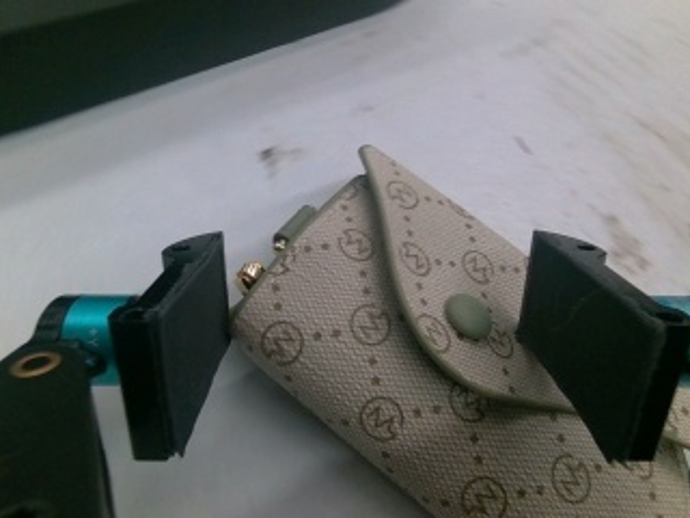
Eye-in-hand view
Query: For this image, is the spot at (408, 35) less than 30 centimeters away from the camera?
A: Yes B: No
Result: A
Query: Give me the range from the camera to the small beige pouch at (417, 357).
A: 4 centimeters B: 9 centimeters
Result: B
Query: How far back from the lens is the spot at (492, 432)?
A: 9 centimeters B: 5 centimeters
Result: A
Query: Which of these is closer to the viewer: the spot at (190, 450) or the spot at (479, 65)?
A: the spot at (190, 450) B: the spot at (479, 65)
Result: A
